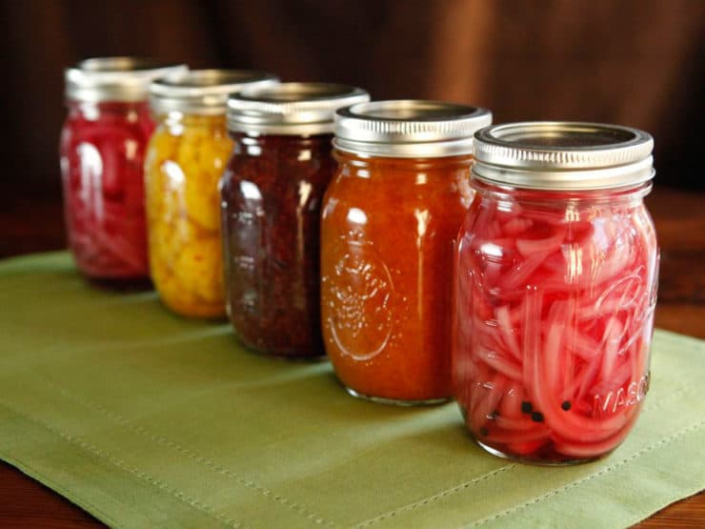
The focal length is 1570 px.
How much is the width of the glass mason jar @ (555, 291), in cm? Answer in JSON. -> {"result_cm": 8.1}
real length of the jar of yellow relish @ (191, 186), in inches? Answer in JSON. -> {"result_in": 5.0}
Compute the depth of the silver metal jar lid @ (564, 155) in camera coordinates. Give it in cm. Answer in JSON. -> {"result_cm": 61.6}
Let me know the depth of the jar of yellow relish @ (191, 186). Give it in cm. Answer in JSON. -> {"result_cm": 80.8}
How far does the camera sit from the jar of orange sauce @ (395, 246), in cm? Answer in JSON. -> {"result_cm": 68.7}
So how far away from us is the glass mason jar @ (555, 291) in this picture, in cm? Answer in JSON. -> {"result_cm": 62.7}
